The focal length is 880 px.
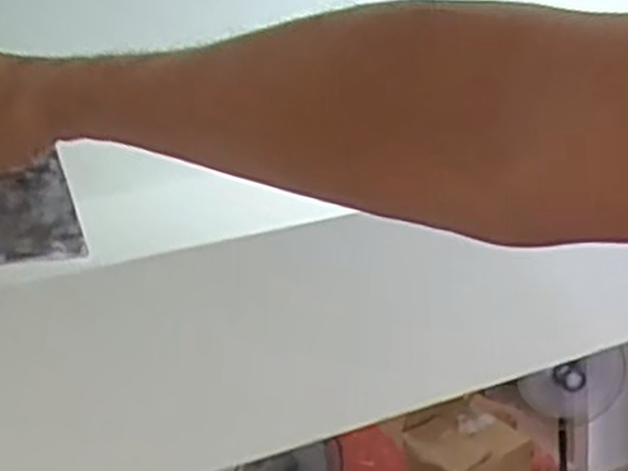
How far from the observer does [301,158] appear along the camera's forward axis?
1.163 ft

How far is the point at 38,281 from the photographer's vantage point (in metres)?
0.524

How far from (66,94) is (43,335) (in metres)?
0.179

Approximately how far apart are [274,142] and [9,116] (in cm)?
17.7

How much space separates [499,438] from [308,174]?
88.63 inches

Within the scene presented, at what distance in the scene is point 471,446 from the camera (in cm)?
239.9

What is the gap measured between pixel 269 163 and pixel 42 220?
23.0cm

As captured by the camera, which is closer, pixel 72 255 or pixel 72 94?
pixel 72 94

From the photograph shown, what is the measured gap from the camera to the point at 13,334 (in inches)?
21.08

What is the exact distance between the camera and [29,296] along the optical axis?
1.728 ft

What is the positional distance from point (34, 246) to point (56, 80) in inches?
5.60

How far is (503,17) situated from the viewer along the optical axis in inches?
11.16

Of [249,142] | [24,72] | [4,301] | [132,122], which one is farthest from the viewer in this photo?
[4,301]

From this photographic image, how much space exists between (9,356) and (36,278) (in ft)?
0.187

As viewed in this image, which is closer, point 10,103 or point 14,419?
point 10,103

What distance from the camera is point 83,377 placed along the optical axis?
0.558 m

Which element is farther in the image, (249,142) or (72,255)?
(72,255)

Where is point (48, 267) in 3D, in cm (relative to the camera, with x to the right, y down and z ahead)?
(-15.7, 1.9, 52.4)

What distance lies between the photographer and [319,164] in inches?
13.85

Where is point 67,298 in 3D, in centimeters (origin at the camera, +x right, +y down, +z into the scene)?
(-14.9, 3.8, 53.4)

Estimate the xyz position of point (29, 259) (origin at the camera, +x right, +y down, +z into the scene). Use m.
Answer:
(-0.170, 0.014, 0.528)

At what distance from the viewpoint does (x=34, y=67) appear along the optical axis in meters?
0.441

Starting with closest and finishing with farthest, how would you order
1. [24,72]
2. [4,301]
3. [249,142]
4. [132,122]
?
[249,142] < [132,122] < [24,72] < [4,301]
